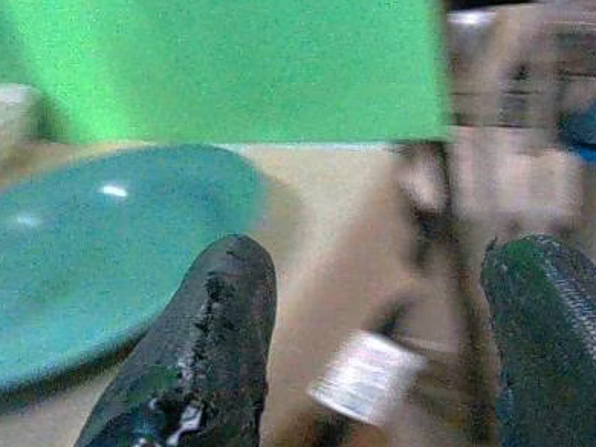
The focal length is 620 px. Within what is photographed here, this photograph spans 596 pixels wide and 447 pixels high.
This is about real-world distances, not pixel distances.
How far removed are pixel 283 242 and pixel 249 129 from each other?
0.135 metres

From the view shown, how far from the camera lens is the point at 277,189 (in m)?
0.402

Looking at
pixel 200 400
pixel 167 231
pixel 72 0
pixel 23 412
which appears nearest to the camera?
pixel 200 400

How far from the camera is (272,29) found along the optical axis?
40.3 cm

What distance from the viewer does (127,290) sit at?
32.3cm

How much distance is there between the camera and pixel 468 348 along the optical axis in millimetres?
830

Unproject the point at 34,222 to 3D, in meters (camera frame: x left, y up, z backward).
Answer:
(0.168, 0.001, -0.408)

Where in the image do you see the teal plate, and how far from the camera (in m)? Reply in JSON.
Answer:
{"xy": [17, 274], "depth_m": 0.364}

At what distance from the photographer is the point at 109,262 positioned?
354mm

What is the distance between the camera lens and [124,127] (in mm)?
518

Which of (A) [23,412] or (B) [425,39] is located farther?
(B) [425,39]

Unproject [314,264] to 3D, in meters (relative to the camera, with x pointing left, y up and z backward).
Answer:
(-0.009, -0.021, -0.330)

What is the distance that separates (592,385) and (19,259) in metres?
0.369

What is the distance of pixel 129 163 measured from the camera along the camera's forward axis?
16.27 inches

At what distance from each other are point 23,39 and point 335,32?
28.8cm

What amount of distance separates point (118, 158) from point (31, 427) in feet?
0.655

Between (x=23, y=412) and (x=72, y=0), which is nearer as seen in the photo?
(x=23, y=412)

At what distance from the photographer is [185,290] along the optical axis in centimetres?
8.0
